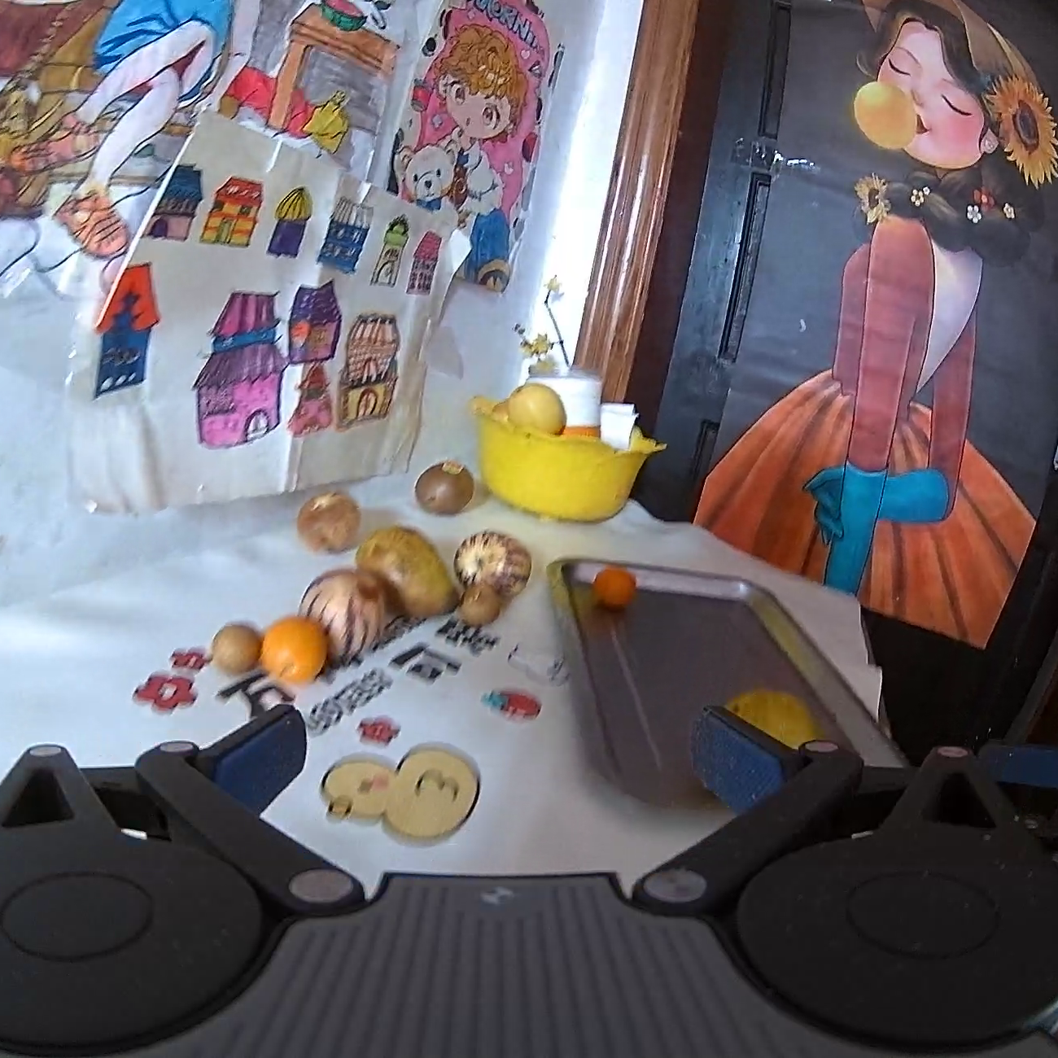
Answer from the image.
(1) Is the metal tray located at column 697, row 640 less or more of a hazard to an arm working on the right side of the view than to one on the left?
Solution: more
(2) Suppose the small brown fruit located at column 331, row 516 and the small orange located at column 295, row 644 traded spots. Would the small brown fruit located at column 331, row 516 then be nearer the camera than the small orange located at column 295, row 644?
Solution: yes
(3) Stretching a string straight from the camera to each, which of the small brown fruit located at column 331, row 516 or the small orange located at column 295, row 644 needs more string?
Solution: the small brown fruit
